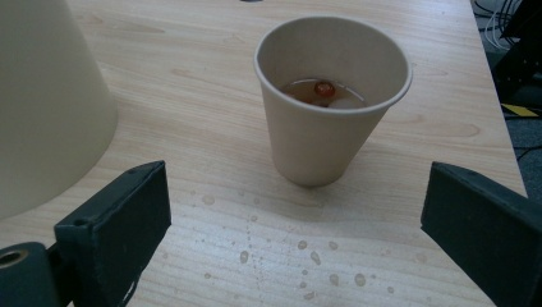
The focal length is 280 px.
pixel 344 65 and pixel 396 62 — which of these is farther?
pixel 344 65

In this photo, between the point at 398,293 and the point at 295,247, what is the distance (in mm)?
59

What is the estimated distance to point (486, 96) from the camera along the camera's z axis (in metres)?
0.233

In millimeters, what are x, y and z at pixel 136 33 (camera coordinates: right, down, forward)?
(-136, -121, 279)

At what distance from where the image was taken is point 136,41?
27.2 cm

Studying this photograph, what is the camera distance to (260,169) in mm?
192

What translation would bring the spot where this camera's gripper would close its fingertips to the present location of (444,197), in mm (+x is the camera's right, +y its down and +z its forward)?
(41, 6, -34)

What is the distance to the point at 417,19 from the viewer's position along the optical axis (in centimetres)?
29.8

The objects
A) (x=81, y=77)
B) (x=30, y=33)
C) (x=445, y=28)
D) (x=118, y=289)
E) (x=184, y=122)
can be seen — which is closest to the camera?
(x=118, y=289)

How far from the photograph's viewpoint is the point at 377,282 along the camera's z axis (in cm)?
15.2

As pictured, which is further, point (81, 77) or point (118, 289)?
point (81, 77)

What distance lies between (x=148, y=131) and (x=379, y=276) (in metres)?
0.183

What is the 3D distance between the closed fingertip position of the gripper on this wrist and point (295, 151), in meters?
0.039

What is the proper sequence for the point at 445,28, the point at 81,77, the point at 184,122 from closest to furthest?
the point at 81,77, the point at 184,122, the point at 445,28

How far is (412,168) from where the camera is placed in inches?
7.60

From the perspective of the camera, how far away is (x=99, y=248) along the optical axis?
5.7cm

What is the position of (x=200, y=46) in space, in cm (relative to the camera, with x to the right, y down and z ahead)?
(-6.8, -10.3, 26.9)

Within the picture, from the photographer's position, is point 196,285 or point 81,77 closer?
point 196,285

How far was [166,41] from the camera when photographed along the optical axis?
273 millimetres

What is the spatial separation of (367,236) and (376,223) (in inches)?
0.42

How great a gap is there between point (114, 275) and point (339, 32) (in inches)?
6.08

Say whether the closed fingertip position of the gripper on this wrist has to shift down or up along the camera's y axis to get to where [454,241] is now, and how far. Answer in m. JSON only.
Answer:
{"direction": "down", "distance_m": 0.018}

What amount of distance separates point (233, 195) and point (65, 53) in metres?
0.128

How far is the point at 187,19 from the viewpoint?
295 millimetres

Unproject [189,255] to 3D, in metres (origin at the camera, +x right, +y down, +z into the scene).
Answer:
(-0.046, 0.058, 0.159)

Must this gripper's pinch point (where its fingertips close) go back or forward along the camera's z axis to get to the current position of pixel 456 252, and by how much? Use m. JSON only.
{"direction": "back", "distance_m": 0.037}

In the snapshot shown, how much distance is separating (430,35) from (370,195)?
0.204 m
